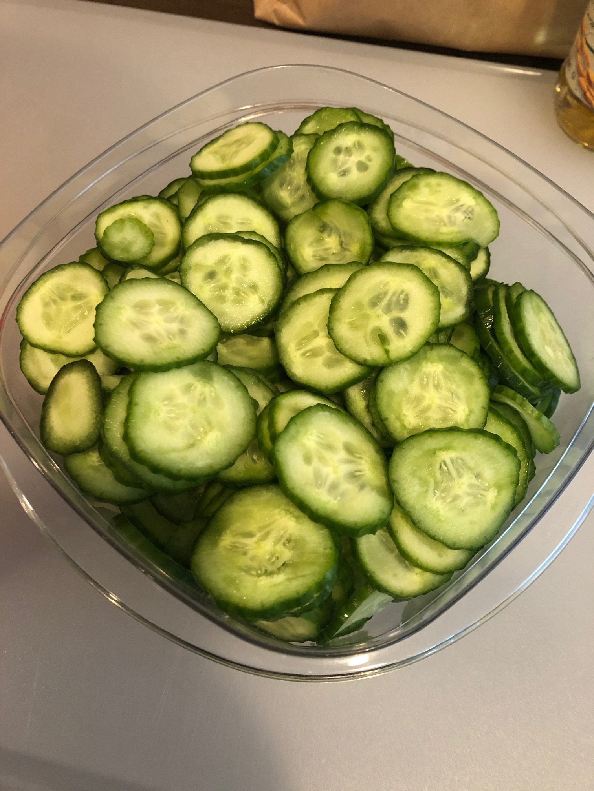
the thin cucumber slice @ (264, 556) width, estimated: 4.6 centimetres
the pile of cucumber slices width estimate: 19.2 centimetres
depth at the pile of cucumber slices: 26.9 centimetres
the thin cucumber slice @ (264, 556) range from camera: 24.8 centimetres
